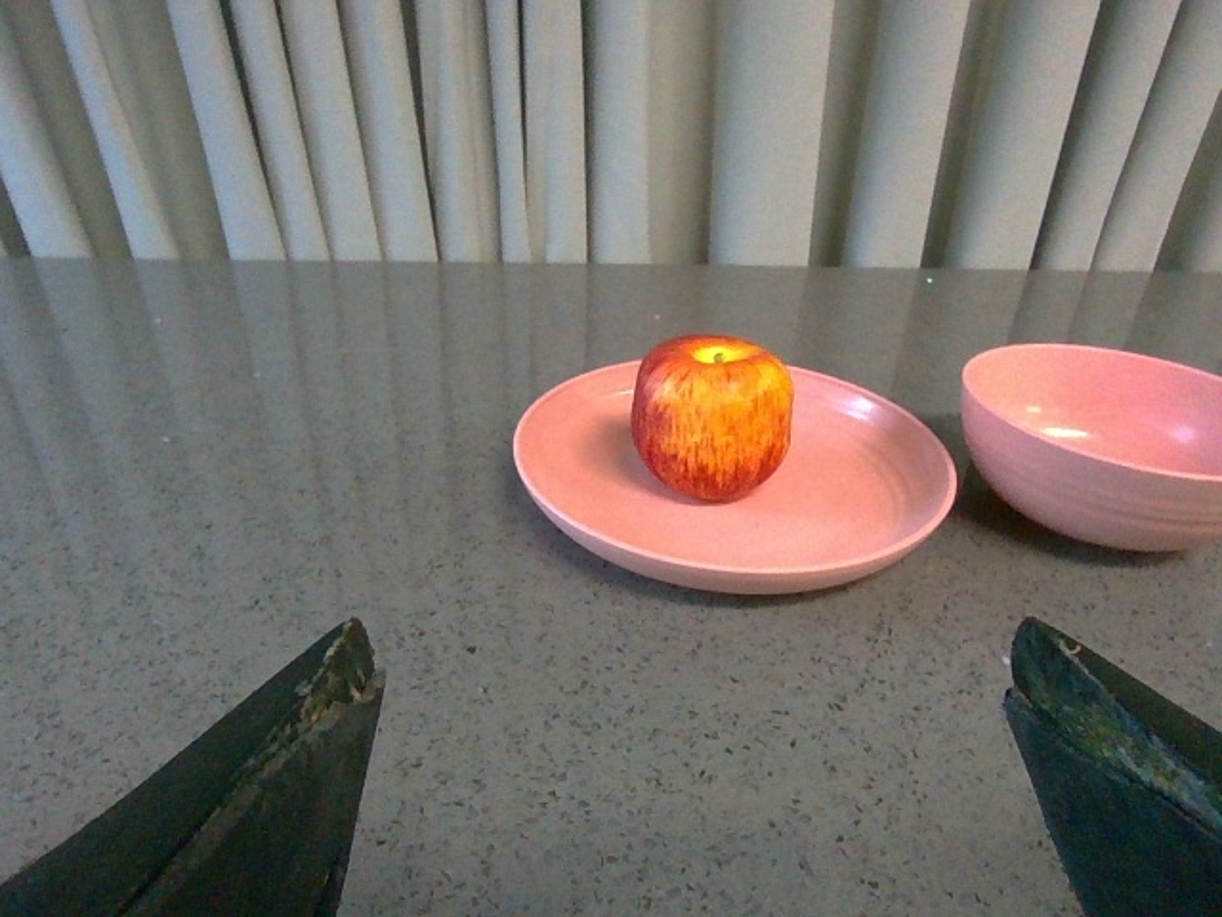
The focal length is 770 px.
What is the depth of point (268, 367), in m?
0.489
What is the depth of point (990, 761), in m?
0.225
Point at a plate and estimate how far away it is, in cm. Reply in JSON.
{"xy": [862, 516], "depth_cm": 32.9}
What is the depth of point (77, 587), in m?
0.294
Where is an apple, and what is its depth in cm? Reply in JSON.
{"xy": [713, 415], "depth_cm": 30.6}
